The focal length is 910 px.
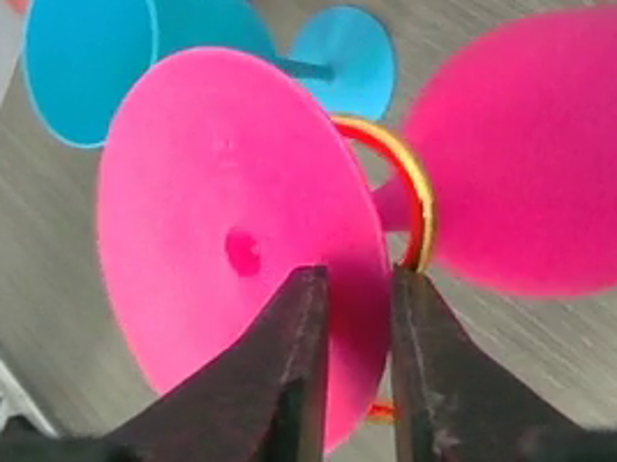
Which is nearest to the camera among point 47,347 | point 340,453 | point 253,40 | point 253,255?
point 253,255

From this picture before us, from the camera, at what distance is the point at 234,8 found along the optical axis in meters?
0.382

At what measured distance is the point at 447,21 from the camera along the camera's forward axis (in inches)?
17.47

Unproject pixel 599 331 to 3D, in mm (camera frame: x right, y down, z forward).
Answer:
(131, 45, 402)

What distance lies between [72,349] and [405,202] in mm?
522

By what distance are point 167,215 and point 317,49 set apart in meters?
0.334

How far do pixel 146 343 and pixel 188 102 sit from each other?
5.3cm

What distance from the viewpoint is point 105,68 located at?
1.333 feet

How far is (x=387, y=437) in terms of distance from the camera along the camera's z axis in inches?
18.88

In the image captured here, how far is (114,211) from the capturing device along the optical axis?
0.183 metres

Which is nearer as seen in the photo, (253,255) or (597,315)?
(253,255)

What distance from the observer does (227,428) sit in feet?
0.278

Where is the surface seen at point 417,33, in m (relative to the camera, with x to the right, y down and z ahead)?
(0.056, -0.101, 0.456)

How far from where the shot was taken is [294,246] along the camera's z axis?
0.499 feet

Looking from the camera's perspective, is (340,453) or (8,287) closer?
(340,453)

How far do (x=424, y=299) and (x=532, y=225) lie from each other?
7.9cm

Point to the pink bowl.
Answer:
[583, 148]

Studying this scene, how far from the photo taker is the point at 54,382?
65.9 cm
